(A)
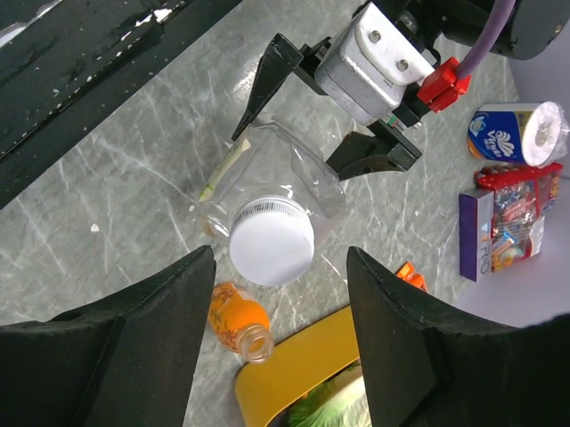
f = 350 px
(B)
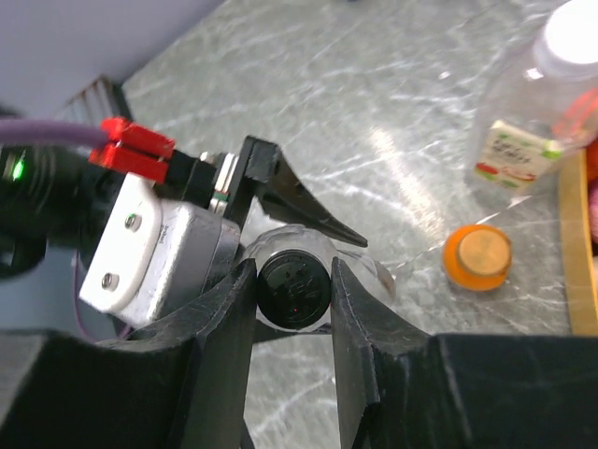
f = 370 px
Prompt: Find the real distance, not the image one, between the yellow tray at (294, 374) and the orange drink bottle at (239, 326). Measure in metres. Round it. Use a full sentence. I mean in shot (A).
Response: The orange drink bottle at (239, 326) lies at a distance from the yellow tray at (294, 374) of about 0.13 m.

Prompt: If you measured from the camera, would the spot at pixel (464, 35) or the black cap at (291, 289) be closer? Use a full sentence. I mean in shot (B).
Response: Between the spot at pixel (464, 35) and the black cap at (291, 289), the one that comes first in depth is the black cap at (291, 289).

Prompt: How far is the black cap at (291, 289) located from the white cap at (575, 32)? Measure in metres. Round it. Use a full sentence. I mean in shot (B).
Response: The actual distance between the black cap at (291, 289) and the white cap at (575, 32) is close to 0.21 m.

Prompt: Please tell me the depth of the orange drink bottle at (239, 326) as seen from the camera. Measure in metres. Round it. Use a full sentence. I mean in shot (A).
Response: The z-distance from the camera to the orange drink bottle at (239, 326) is 0.40 m.

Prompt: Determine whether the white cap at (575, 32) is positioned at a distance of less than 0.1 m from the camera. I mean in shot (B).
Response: nope

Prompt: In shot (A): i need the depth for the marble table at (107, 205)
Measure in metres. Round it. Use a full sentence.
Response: In camera coordinates, the marble table at (107, 205) has a depth of 0.38 m.

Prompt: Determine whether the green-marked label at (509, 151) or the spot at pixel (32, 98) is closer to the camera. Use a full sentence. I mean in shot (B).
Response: Between the green-marked label at (509, 151) and the spot at pixel (32, 98), the one that comes first in depth is the green-marked label at (509, 151).

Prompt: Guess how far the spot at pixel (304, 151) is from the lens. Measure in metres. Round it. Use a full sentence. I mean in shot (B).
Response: The distance between the lens and the spot at pixel (304, 151) is 0.50 m.

